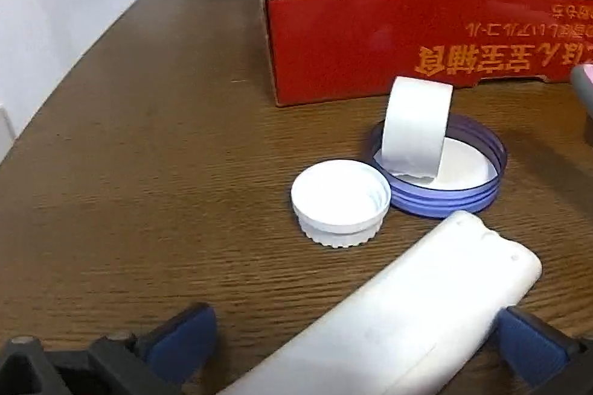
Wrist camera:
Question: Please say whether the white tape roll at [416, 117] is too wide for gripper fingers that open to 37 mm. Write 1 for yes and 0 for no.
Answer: 0

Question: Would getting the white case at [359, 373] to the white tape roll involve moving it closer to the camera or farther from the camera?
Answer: Farther

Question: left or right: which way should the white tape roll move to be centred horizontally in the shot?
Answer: Left

